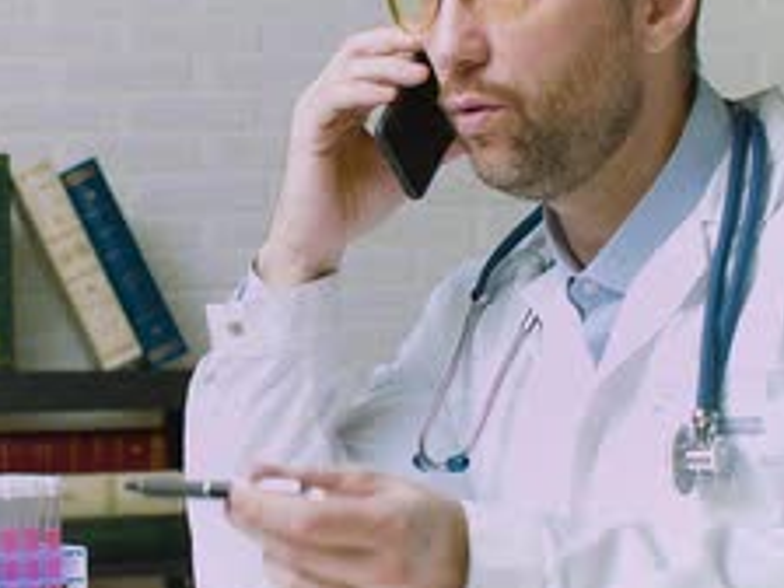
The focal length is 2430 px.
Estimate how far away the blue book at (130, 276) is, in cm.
407.8
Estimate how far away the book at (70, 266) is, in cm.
403.9
